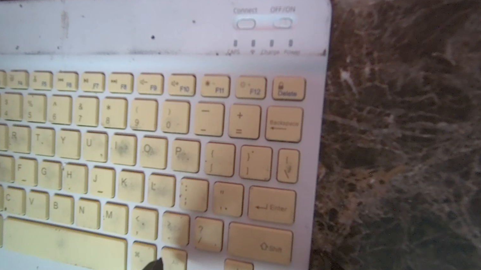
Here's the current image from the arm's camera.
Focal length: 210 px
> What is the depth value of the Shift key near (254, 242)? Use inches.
3.8 in
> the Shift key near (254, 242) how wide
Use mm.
15 mm
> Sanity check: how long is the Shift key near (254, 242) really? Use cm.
2.9 cm
